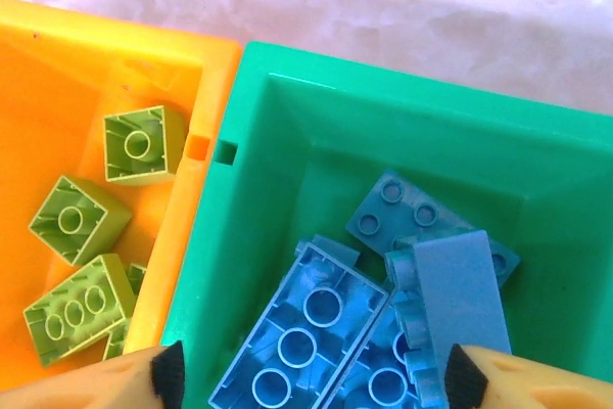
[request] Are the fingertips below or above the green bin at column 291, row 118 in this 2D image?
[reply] below
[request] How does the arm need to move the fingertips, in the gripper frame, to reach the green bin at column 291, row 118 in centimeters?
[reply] left 0.8 centimeters, then up 3.9 centimeters, then forward 8.2 centimeters
